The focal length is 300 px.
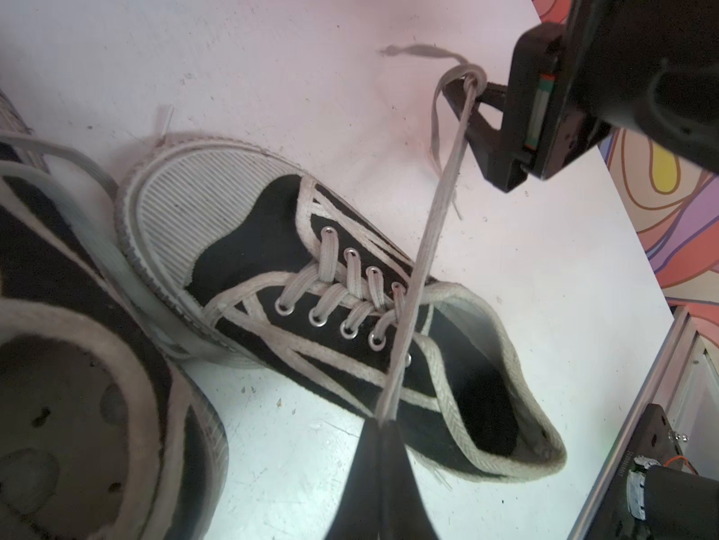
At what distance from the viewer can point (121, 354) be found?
0.282ft

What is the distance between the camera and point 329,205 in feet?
0.560

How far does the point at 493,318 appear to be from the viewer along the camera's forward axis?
14.3cm

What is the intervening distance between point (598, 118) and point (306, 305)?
152 millimetres

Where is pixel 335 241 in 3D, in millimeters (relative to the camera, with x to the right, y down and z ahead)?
(-12, -14, 155)

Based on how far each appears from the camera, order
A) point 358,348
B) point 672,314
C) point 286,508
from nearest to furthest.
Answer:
point 358,348, point 286,508, point 672,314

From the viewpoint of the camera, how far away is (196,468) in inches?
4.25

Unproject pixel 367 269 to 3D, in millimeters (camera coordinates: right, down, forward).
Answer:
(5, 0, 158)

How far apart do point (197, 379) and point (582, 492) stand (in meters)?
0.326

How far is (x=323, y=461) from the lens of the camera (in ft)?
0.570

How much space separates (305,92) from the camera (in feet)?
0.706

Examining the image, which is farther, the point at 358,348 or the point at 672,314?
the point at 672,314

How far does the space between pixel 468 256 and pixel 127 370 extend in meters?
0.233

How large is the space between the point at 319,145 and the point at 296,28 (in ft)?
0.289

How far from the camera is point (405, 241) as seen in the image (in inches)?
8.97

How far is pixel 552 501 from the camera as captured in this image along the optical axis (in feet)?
0.794

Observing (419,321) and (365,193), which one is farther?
(365,193)

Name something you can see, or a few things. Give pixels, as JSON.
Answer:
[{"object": "white shoelace", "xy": [433, 225]}]
